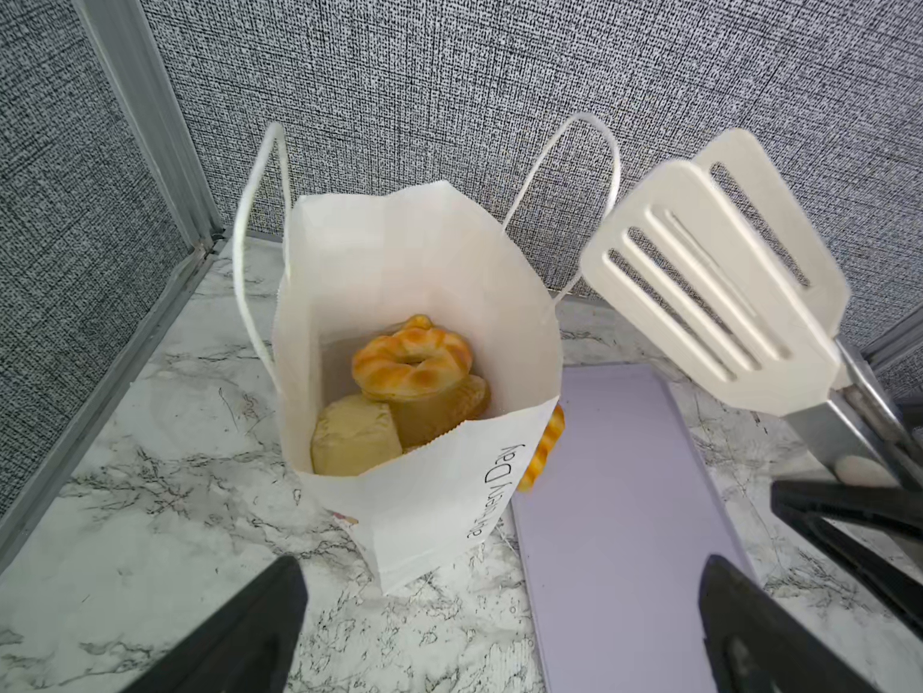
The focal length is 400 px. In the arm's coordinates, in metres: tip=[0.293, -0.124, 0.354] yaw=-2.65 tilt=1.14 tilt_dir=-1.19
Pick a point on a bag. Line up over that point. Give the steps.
Bag: pixel (410, 252)
Spot straight below the gripper: (409, 658)
Error right in the picture ≈ -0.041 m
Error up in the picture ≈ 0.260 m
Picture right, in the arm's axes = (cos(yaw), sin(yaw)) = (cos(-2.65), sin(-2.65)) = (-0.882, -0.472)
Picture up, in the arm's axes = (-sin(yaw), cos(yaw)) = (0.472, -0.882)
Move = error right * picture right + error up * picture up = -0.041 * (-0.882, -0.472) + 0.260 * (0.472, -0.882) = (0.159, -0.210) m
Target = tip + move = (0.293, -0.124) + (0.159, -0.210) = (0.452, -0.334) m
Length of the move = sqrt(0.159^2 + (-0.210)^2) = 0.263 m
Lined up before moving (within 0.02 m)? 0.263 >= 0.02, so no
